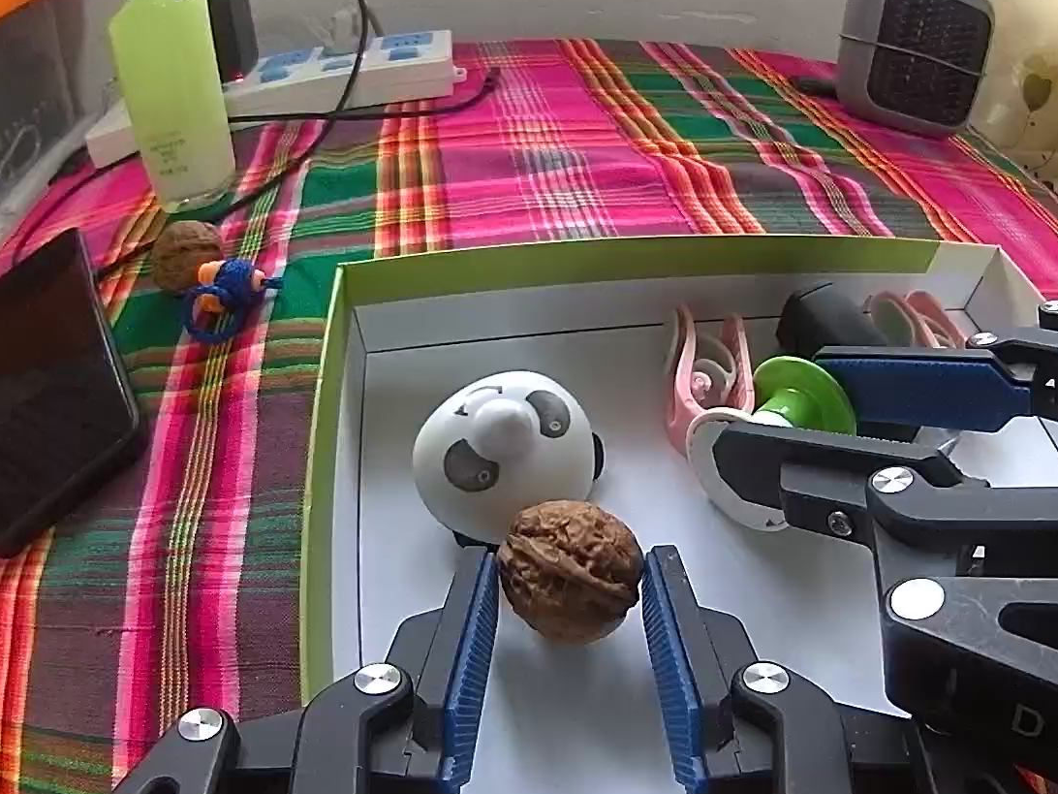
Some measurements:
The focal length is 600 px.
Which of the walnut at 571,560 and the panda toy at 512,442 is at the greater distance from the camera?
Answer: Comparing the walnut at 571,560 with the panda toy at 512,442, the object at greater depth is the panda toy.
